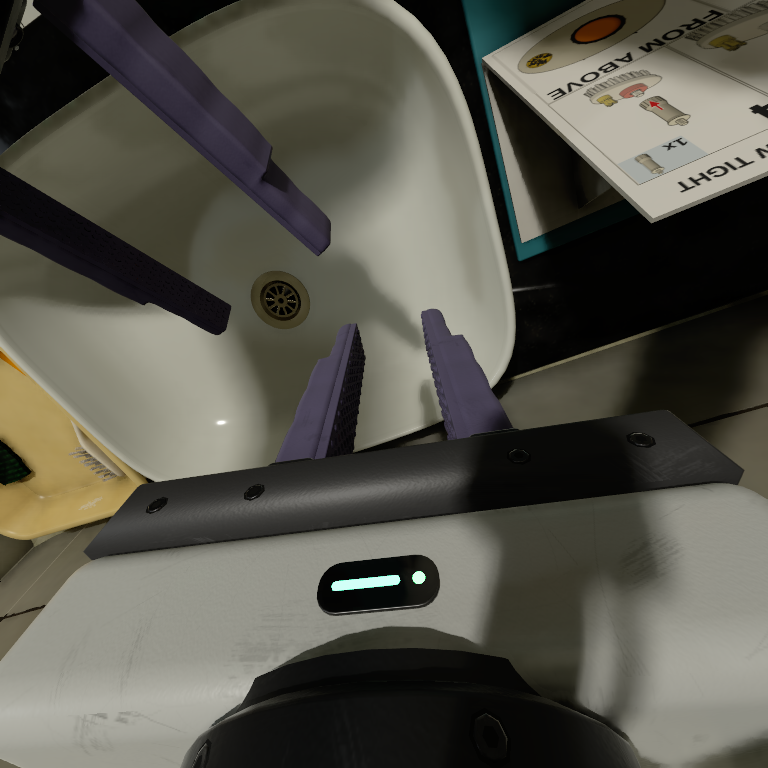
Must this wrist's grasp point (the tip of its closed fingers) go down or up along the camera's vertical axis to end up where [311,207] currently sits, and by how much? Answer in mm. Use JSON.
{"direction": "up", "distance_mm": 64}

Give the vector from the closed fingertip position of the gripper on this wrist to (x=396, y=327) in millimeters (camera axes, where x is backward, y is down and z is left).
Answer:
(-211, -40, -10)

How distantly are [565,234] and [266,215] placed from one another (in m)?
0.327

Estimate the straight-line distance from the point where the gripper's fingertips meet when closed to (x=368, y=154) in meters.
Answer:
0.224

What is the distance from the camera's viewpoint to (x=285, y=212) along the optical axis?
6.49 inches

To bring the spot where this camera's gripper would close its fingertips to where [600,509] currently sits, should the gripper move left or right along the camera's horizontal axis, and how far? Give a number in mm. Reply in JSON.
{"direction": "right", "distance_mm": 31}

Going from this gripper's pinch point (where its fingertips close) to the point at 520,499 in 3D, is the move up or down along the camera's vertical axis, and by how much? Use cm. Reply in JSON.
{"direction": "down", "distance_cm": 5.1}

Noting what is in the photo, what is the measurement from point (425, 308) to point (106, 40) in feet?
1.055

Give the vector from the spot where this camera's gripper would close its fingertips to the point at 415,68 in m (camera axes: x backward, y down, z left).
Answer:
(-0.034, -0.194, -0.017)

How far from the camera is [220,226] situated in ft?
1.194

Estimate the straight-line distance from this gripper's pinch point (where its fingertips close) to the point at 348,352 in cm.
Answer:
4.9

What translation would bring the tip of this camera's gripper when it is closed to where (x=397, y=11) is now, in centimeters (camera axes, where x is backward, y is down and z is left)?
(-0.3, -20.0, -0.3)

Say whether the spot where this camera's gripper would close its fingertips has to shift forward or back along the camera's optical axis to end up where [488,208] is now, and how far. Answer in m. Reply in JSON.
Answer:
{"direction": "forward", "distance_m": 0.056}

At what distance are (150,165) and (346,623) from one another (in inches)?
16.05

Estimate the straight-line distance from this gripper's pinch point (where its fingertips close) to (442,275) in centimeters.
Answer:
19.6

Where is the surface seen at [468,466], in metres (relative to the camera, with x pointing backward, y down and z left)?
(-0.071, 0.017, -0.018)

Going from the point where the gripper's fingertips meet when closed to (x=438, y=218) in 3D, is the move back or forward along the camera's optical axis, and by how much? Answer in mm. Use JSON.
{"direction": "forward", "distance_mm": 127}

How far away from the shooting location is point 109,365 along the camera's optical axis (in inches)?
15.71

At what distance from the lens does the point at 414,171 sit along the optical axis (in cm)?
31.9

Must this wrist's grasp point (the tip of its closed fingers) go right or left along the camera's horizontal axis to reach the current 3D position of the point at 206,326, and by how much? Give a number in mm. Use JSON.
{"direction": "left", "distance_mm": 123}
